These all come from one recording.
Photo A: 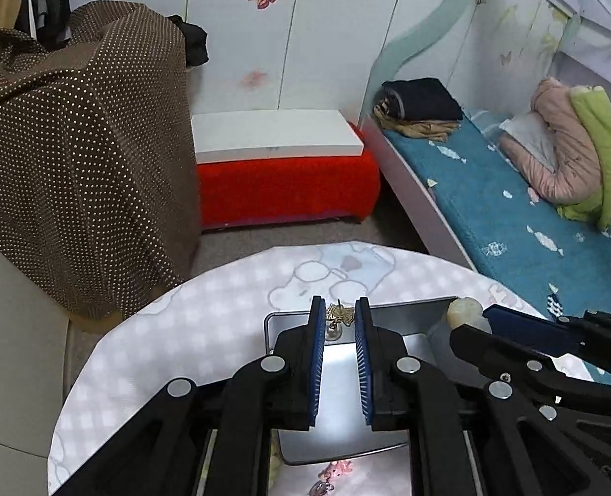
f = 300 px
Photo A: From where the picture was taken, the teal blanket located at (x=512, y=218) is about 826 mm away.
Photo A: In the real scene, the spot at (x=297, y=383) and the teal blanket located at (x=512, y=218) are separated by 1019 mm, point to point.
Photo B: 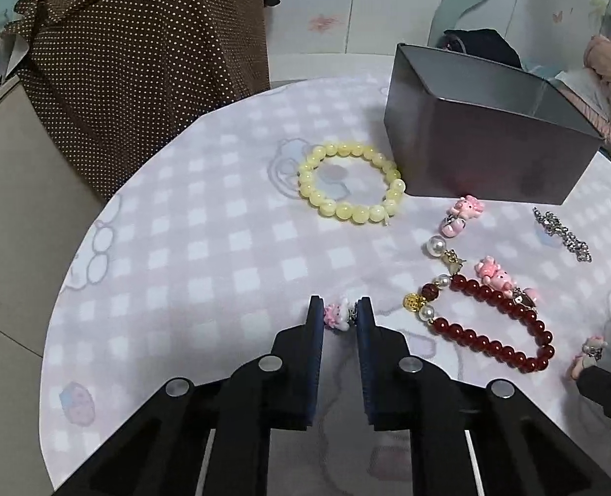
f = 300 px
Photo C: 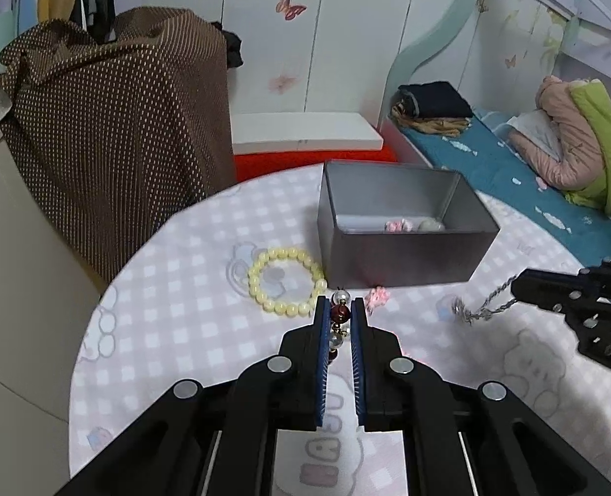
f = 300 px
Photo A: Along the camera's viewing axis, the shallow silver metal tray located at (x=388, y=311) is 200 mm out.
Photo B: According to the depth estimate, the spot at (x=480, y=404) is 61 mm from the camera.
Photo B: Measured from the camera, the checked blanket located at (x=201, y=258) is 152 mm away.
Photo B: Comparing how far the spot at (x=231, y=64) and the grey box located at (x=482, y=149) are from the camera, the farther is the spot at (x=231, y=64).
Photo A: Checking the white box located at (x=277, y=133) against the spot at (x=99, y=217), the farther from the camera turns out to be the white box located at (x=277, y=133).
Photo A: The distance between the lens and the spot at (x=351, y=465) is 177 mm.
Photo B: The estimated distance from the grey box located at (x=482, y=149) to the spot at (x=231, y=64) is 531 mm.
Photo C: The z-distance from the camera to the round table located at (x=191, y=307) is 229 mm.
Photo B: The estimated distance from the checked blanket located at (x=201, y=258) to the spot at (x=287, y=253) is 45 mm.
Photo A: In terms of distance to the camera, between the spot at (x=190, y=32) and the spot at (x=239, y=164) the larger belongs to the spot at (x=239, y=164).
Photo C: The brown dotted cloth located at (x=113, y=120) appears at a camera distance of 470 mm.
